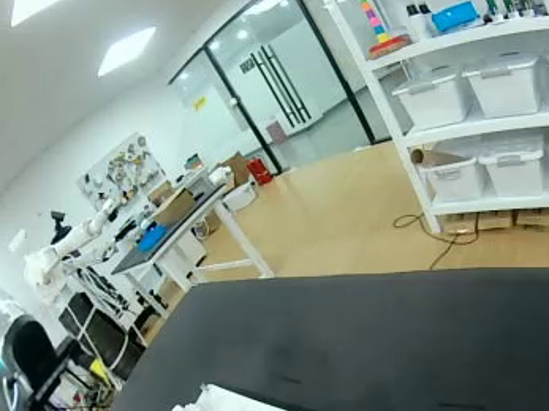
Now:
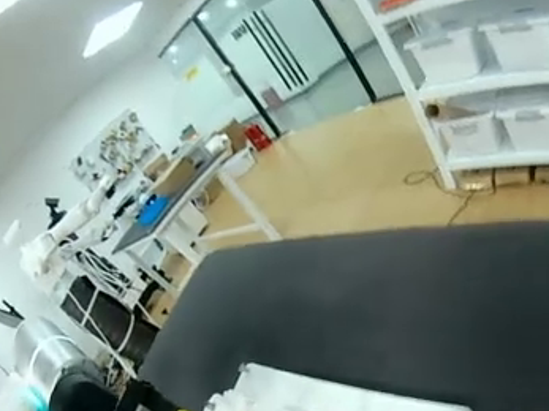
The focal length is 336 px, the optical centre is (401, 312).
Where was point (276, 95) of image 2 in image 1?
[280, 130]
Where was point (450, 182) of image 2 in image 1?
[435, 226]
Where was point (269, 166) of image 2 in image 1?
[270, 201]
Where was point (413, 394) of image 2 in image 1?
out of view
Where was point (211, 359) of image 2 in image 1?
[182, 378]
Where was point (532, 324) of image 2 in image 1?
[427, 362]
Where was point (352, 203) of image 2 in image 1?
[342, 243]
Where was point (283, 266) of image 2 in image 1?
[249, 302]
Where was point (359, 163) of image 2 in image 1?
[353, 204]
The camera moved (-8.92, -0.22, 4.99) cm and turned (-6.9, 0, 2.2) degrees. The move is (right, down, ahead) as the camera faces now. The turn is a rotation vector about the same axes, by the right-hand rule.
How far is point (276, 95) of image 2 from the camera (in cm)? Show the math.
Same point in image 1: (280, 130)
Lens distortion: too large to triangulate
Estimated depth ≈ 277.3 cm
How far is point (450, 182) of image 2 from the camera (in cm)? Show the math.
Same point in image 1: (435, 226)
Lens distortion: too large to triangulate
Estimated depth ≈ 157.4 cm
